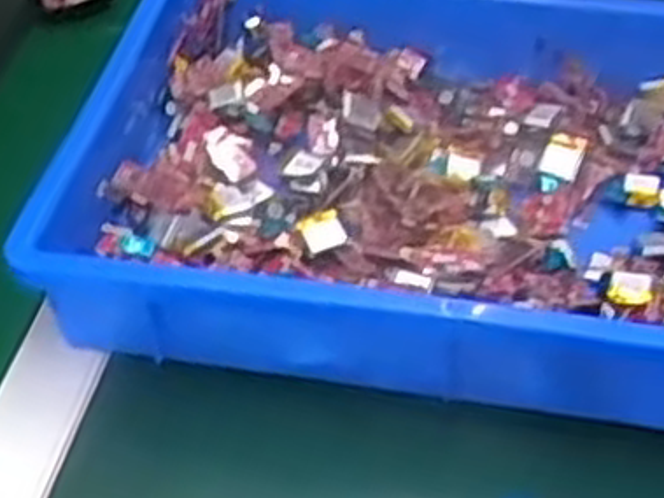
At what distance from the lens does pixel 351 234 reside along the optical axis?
0.569m

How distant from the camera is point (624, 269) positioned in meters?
0.569

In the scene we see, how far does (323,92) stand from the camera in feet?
2.131

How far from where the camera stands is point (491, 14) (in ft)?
2.160

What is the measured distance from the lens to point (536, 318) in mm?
476

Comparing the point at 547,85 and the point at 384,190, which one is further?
the point at 547,85

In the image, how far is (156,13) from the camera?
27.22 inches

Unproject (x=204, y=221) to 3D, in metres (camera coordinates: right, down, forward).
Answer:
(-0.058, -0.012, 0.571)

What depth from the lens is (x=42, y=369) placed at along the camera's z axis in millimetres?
558

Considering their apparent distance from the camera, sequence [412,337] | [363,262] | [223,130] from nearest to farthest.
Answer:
[412,337] < [363,262] < [223,130]

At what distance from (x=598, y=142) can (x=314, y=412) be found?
209mm

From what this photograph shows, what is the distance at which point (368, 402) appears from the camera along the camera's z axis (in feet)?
1.766

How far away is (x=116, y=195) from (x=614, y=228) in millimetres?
236

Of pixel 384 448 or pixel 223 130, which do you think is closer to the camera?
pixel 384 448

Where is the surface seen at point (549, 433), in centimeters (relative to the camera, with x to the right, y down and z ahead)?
(9.0, 7.7, 52.4)

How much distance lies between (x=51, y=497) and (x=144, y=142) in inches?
8.59

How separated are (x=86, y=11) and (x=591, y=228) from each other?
1.162ft

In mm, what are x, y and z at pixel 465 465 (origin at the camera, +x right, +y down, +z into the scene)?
(57, 93, 539)

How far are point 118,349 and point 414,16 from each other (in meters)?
0.248

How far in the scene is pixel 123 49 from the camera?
2.313 ft

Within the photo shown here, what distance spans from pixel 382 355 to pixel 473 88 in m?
0.206

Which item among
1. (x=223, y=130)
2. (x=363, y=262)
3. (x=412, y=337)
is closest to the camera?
(x=412, y=337)

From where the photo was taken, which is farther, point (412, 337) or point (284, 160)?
point (284, 160)
